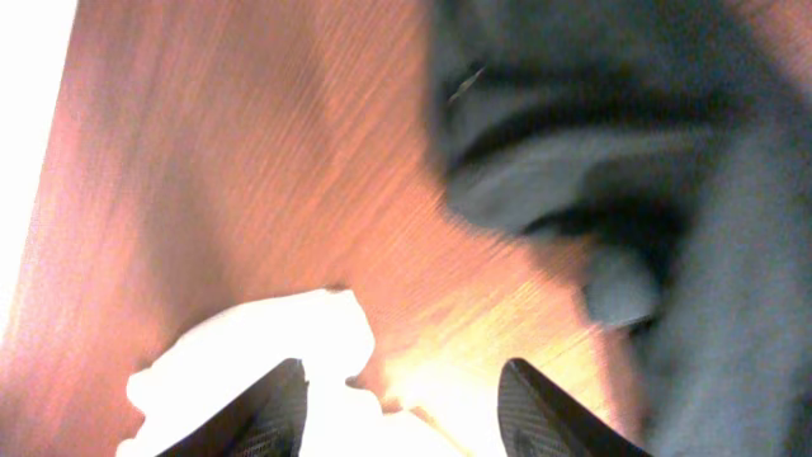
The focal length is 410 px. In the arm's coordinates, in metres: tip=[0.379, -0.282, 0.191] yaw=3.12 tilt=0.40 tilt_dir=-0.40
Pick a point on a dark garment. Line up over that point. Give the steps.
Dark garment: pixel (635, 152)
Spot straight below the gripper: (512, 203)
Gap right in the image ~ 0.066 m
Gap up in the image ~ 0.035 m
Image right, in the arm's axes = (cos(yaw), sin(yaw)) = (cos(3.12), sin(3.12)) = (-1.000, 0.022)
Image up, in the arm's axes = (-sin(yaw), cos(yaw)) = (-0.022, -1.000)
Move = gap right * image right + gap up * image up = 0.066 * (-1.000, 0.022) + 0.035 * (-0.022, -1.000) = (-0.067, -0.034) m
New position = tip + move = (0.379, -0.282) + (-0.067, -0.034) = (0.312, -0.316) m
Distance to move = sqrt((-0.067)**2 + (-0.034)**2) = 0.075 m
Already lined up (within 0.02 m)? 0.075 >= 0.02, so no
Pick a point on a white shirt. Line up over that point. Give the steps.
White shirt: pixel (255, 356)
Spot straight below the gripper: (512, 203)
Gap right in the image ~ -0.238 m
Gap up in the image ~ -0.179 m
Image right, in the arm's axes = (cos(yaw), sin(yaw)) = (cos(3.12), sin(3.12)) = (-1.000, 0.022)
Image up, in the arm's axes = (-sin(yaw), cos(yaw)) = (-0.022, -1.000)
Move = gap right * image right + gap up * image up = -0.238 * (-1.000, 0.022) + (-0.179) * (-0.022, -1.000) = (0.242, 0.174) m
New position = tip + move = (0.379, -0.282) + (0.242, 0.174) = (0.621, -0.108) m
Distance to move = sqrt(0.242**2 + 0.174**2) = 0.298 m
Already lined up (within 0.02 m)? 0.298 >= 0.02, so no
